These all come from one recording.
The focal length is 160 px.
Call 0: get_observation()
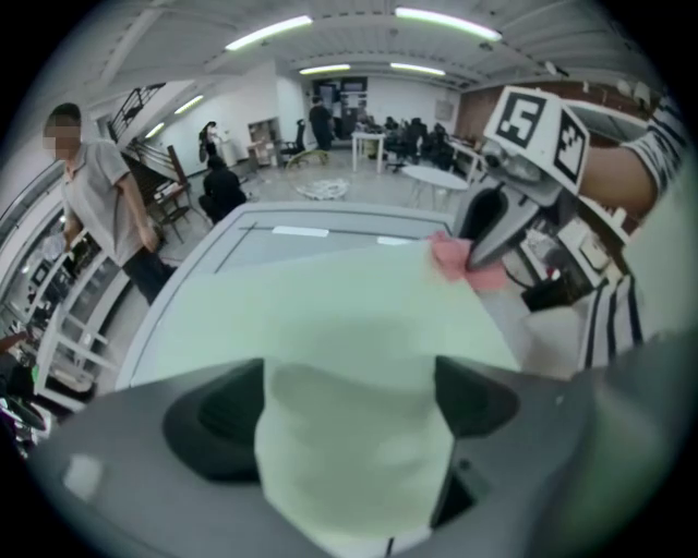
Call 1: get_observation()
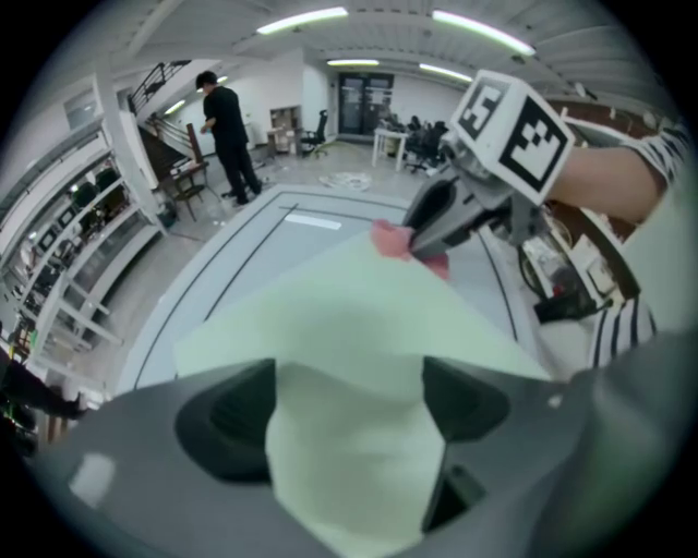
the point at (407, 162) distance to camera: 308.4 cm
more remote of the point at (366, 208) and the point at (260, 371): the point at (366, 208)
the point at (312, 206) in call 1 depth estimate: 33.6 cm
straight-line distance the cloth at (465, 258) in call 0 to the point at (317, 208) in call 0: 32.3 cm
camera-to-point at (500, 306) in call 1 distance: 20.9 cm
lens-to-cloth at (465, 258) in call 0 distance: 15.3 cm
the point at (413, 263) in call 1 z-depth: 17.1 cm
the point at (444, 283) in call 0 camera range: 14.6 cm
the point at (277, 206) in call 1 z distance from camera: 33.5 cm
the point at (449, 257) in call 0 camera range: 14.8 cm
